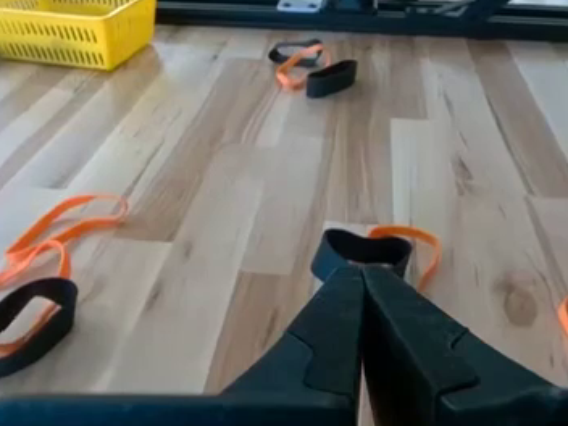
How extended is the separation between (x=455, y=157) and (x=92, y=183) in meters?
0.262

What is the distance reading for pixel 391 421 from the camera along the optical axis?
79 millimetres

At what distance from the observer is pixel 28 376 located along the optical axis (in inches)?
9.74

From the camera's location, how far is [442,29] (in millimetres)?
579

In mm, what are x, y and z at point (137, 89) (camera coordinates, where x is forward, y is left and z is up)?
(484, 133, 113)

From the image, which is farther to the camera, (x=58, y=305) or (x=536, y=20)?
(x=536, y=20)

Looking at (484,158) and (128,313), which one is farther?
(484,158)

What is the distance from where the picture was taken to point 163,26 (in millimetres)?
615

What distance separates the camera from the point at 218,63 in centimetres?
52.9

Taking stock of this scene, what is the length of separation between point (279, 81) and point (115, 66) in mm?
166

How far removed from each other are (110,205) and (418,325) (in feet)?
0.995

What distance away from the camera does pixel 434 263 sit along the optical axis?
0.965ft

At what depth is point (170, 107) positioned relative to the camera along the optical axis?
0.457 m

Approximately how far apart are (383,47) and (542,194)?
28.0cm

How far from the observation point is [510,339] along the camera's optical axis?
25.3 centimetres

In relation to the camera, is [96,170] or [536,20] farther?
[536,20]

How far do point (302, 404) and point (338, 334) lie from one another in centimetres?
3.9

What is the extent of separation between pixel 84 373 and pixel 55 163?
195mm

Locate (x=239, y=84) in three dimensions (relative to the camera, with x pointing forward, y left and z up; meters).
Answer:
(0.490, 0.041, 0.120)

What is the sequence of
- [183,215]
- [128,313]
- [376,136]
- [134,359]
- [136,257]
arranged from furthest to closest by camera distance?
[376,136]
[183,215]
[136,257]
[128,313]
[134,359]

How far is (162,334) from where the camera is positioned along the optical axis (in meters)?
0.264

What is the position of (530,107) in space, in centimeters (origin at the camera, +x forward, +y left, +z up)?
(44.5, -21.7, 9.3)

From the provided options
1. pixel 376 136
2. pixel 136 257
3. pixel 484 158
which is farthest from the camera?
pixel 376 136
